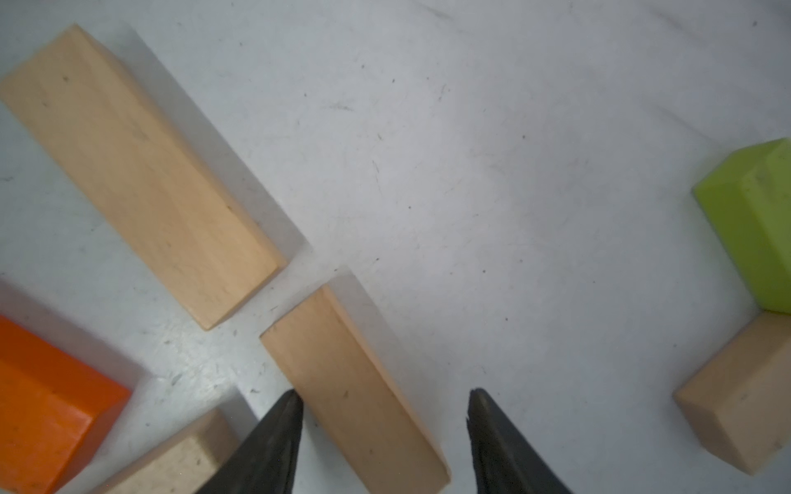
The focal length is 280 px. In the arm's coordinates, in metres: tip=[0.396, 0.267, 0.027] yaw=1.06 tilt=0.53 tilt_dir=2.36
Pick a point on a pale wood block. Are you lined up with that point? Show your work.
Pale wood block: at (70, 93)
Going straight down, the gripper lands at: (386, 404)
Offset right in the image ≈ -0.094 m
Offset up in the image ≈ 0.090 m
Image right, in the arm's axes = (cos(yaw), sin(yaw)) = (cos(1.06), sin(1.06)) = (0.489, 0.872)
Image up, in the arm's axes = (-sin(yaw), cos(yaw)) = (-0.872, 0.489)
Move = offset right × image right + offset up × image up = -0.094 × (0.489, 0.872) + 0.090 × (-0.872, 0.489) = (-0.124, -0.038) m
Target = tip + move = (0.396, 0.267) + (-0.124, -0.038) = (0.272, 0.229) m
Length of the move = √((-0.124)² + (-0.038)²) = 0.130 m
Lined up (within 0.02 m)? 0.130 ≥ 0.02, so no
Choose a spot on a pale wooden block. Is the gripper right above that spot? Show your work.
Pale wooden block: at (177, 467)
Going straight down, the gripper lands at: (386, 404)
Offset right in the image ≈ -0.063 m
Offset up in the image ≈ -0.012 m
Image right, in the arm's axes = (cos(yaw), sin(yaw)) = (cos(1.06), sin(1.06)) = (0.489, 0.872)
Image up, in the arm's axes = (-sin(yaw), cos(yaw)) = (-0.872, 0.489)
Move = offset right × image right + offset up × image up = -0.063 × (0.489, 0.872) + (-0.012) × (-0.872, 0.489) = (-0.020, -0.061) m
Target = tip + move = (0.396, 0.267) + (-0.020, -0.061) = (0.376, 0.206) m
Length of the move = √((-0.020)² + (-0.061)²) = 0.064 m
Lined up (within 0.02 m)? 0.064 ≥ 0.02, so no
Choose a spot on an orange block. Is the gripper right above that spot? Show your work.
Orange block: at (62, 405)
Going straight down, the gripper lands at: (386, 404)
Offset right in the image ≈ -0.094 m
Offset up in the image ≈ 0.007 m
Image right, in the arm's axes = (cos(yaw), sin(yaw)) = (cos(1.06), sin(1.06)) = (0.489, 0.872)
Image up, in the arm's axes = (-sin(yaw), cos(yaw)) = (-0.872, 0.489)
Move = offset right × image right + offset up × image up = -0.094 × (0.489, 0.872) + 0.007 × (-0.872, 0.489) = (-0.052, -0.079) m
Target = tip + move = (0.396, 0.267) + (-0.052, -0.079) = (0.344, 0.188) m
Length of the move = √((-0.052)² + (-0.079)²) = 0.095 m
Lined up (within 0.02 m)? 0.095 ≥ 0.02, so no
